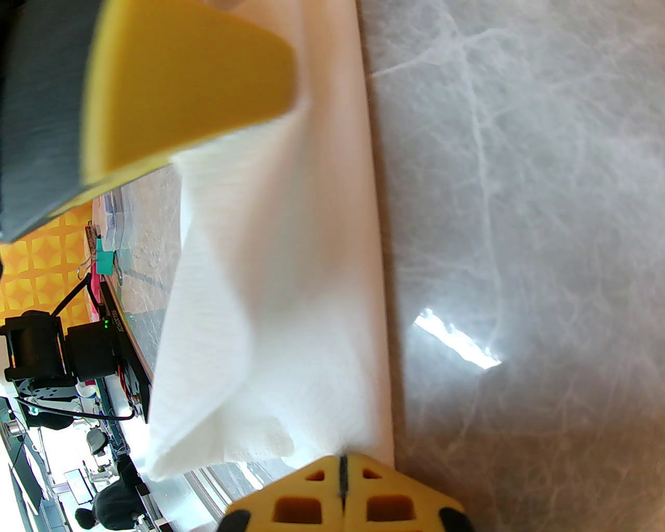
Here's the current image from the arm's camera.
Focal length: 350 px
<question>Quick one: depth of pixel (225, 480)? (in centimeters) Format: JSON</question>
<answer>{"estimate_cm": 17.6}</answer>
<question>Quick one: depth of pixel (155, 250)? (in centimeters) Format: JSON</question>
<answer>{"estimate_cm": 18.7}</answer>
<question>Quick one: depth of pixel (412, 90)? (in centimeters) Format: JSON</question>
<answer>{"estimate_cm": 6.3}</answer>
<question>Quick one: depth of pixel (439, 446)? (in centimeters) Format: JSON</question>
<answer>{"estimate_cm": 7.1}</answer>
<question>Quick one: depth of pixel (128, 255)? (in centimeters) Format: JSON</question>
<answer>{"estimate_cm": 24.5}</answer>
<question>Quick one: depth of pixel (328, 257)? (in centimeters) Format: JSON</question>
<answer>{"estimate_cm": 8.0}</answer>
